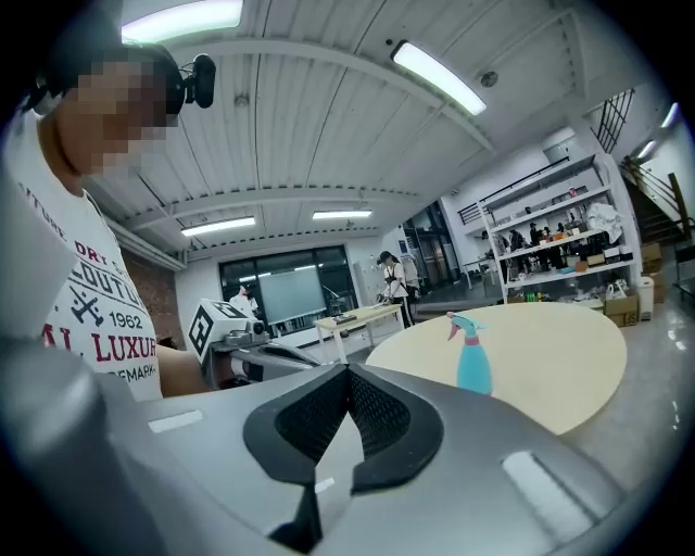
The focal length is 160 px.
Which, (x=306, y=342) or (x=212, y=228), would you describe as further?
(x=306, y=342)

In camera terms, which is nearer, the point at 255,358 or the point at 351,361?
the point at 255,358

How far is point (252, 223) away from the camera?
2392 mm

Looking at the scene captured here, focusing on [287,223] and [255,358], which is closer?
[255,358]

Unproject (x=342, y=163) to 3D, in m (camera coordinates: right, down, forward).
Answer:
(-0.076, -1.741, 2.101)

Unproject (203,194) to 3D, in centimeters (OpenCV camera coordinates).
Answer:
(-209.0, -126.6, 175.8)

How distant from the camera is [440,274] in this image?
18.345 feet

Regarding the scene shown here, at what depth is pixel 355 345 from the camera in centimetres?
322.5

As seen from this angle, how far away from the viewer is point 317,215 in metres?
2.74

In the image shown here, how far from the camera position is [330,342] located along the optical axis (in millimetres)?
3802

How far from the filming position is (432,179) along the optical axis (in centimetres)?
285.9

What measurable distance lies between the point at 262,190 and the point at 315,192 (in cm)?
84.7

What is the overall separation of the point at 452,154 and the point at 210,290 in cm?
575.0

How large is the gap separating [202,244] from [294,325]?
10.014 feet

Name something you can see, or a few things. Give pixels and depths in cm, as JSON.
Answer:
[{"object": "bottle", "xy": [474, 358], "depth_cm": 29.6}]

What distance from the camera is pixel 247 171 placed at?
1724 millimetres

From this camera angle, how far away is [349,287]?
4949 millimetres

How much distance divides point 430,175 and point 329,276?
3.56m
